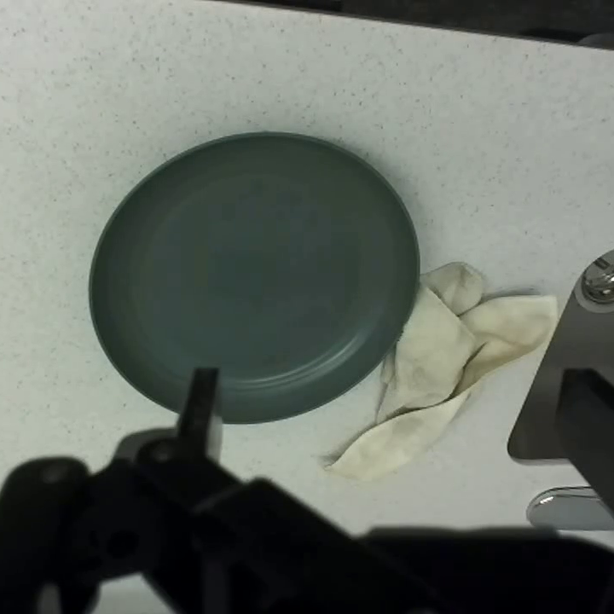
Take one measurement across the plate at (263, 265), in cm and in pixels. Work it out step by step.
Actual span ≈ 24.8 cm
Opposite edges: (98, 240), (409, 313)
Span in the image = √((409 - 98)² + (313 - 240)²) = 319 px
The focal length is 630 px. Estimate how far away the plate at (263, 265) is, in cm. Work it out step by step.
Distance from the camera = focal length · actual span / span in the image = 630 · 24.8 / 319 = 49.0 cm
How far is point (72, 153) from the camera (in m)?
0.429
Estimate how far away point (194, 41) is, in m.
0.405
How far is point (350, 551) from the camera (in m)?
0.084
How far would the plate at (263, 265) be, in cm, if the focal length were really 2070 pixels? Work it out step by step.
Distance from the camera = focal length · actual span / span in the image = 2070 · 24.8 / 319 = 160.9 cm
